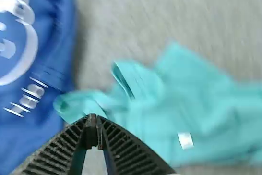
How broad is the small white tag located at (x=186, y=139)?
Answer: Roughly 0.6 inches.
